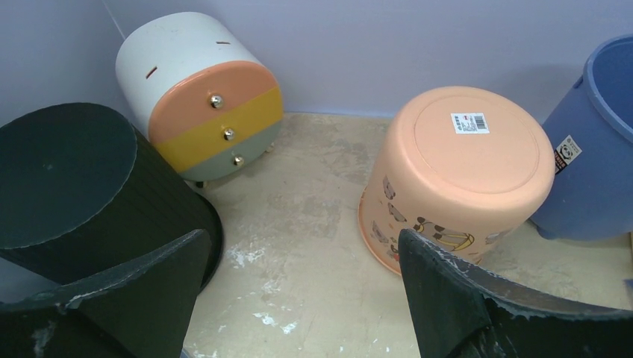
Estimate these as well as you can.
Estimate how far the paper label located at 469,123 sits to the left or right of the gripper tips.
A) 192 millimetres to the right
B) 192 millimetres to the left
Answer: A
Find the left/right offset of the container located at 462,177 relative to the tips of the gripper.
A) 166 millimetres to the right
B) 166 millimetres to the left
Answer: A
